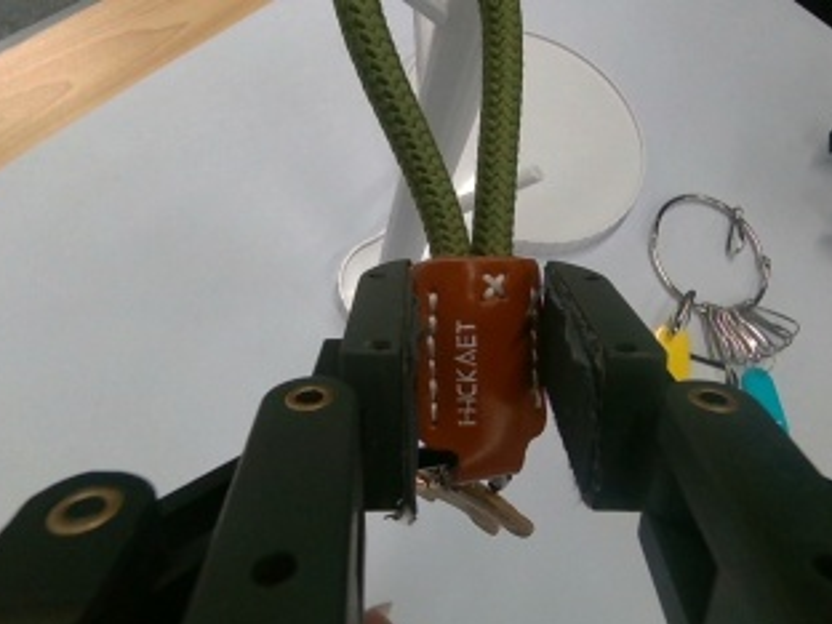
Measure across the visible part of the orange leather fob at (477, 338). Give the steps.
Actual span ≈ 3.8 cm
Edges: (474, 260), (484, 479)
Apparent span = √((484 - 474)² + (479 - 260)²) = 219 px
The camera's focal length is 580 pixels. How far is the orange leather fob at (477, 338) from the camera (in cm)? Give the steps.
Depth = focal length · actual span / apparent span = 580 · 3.8 / 219 = 10.1 cm
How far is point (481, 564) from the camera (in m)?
0.284
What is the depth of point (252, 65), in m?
0.358
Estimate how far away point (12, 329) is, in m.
0.275
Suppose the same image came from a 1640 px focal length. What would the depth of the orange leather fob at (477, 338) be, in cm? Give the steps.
Depth = focal length · actual span / apparent span = 1640 · 3.8 / 219 = 28.5 cm
